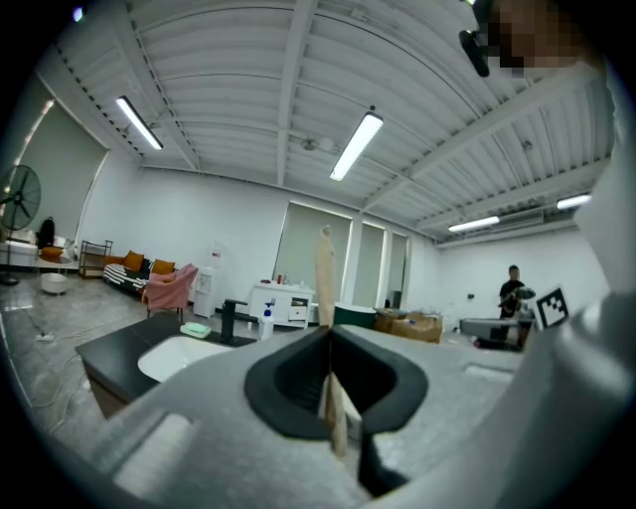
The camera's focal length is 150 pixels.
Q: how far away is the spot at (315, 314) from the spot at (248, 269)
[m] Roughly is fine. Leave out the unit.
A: 1.6
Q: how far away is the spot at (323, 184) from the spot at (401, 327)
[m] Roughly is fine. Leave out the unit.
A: 3.2
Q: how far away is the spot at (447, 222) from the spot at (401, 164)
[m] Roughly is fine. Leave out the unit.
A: 2.5
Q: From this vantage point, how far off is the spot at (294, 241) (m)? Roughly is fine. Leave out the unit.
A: 3.2
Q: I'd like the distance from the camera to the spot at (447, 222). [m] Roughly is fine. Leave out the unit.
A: 3.3
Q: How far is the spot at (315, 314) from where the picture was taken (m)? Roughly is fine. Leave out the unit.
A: 2.8
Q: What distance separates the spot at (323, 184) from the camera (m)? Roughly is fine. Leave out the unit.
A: 3.0
